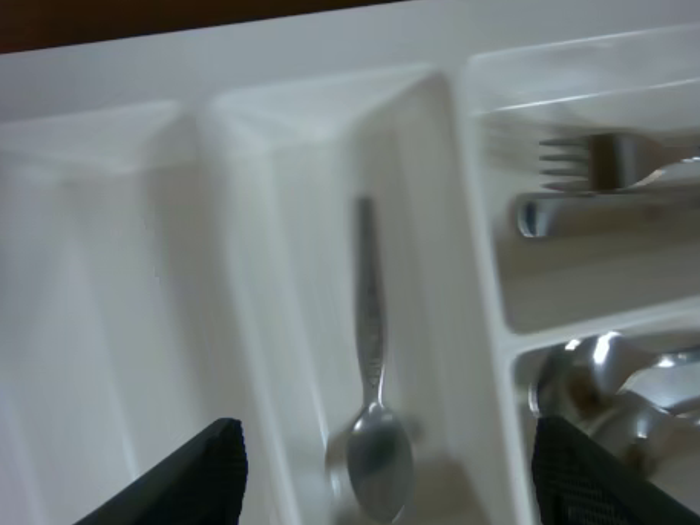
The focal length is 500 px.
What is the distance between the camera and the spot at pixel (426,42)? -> 16.5 centimeters
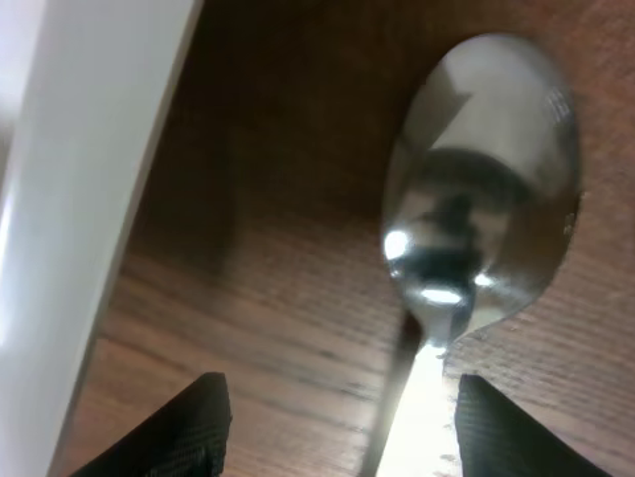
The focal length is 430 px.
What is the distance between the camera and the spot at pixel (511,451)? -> 6.3 centimeters
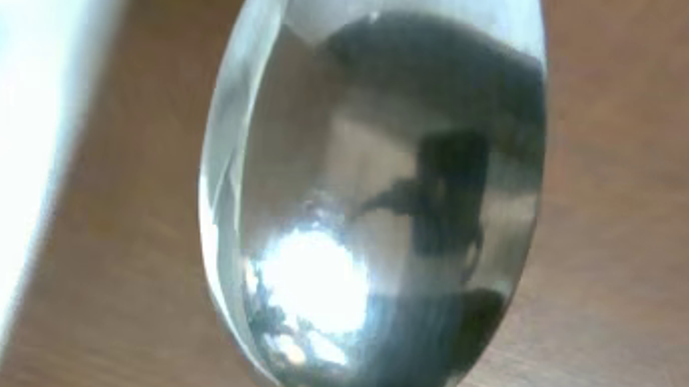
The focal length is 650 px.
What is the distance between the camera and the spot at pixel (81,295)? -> 17.9 centimeters
